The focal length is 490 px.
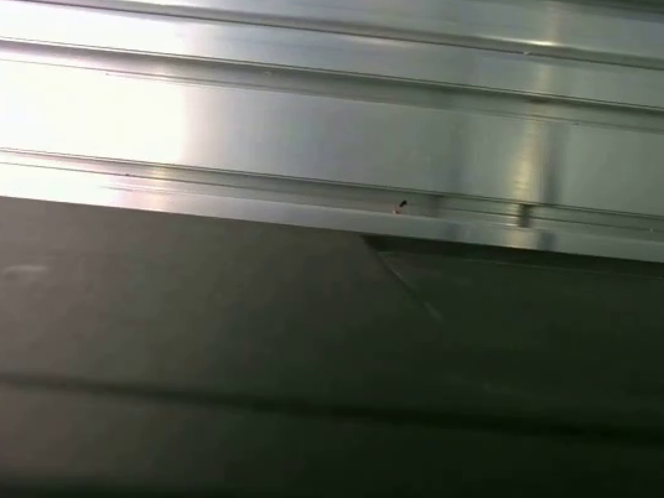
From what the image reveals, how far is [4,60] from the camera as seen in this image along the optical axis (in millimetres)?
185

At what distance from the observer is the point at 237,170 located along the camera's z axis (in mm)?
192

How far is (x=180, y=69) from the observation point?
18.5cm

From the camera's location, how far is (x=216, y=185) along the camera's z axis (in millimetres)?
193

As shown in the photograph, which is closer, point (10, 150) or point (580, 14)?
point (580, 14)

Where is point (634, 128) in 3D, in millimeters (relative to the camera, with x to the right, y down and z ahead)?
(116, -46, 185)

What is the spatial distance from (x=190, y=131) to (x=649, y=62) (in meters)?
0.174

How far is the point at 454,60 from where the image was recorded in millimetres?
180

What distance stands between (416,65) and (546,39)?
4.8 cm

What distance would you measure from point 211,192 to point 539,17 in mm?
138

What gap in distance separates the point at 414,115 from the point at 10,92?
154mm

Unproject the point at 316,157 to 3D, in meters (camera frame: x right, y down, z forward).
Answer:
(-0.006, -0.035, 0.191)

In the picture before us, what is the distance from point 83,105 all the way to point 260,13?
7.6 cm

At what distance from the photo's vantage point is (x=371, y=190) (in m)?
0.193

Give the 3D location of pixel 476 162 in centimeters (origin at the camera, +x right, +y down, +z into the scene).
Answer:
(5.6, -3.4, 19.0)

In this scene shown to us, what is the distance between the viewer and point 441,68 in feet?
0.595

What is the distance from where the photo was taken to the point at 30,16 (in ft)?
0.593

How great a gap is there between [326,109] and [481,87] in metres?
0.059

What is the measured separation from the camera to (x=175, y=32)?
18.1 centimetres
